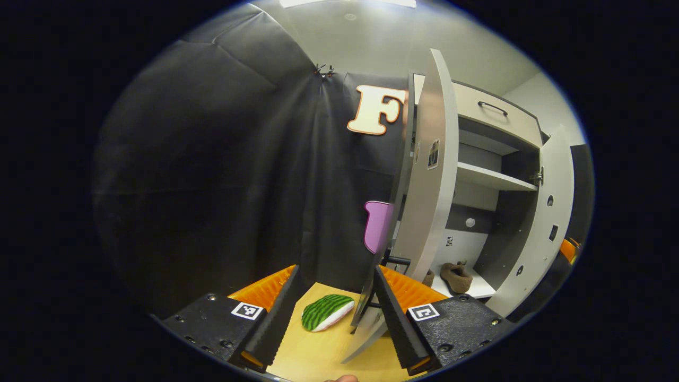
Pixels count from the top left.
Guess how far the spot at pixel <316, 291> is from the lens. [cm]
74.8 cm.

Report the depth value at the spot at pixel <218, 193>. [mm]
356 mm.

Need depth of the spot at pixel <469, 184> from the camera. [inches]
21.5 in.

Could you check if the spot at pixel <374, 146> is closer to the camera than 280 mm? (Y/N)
N.

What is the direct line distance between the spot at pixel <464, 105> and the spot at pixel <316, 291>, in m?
1.074 m.

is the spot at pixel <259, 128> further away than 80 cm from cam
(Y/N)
N.

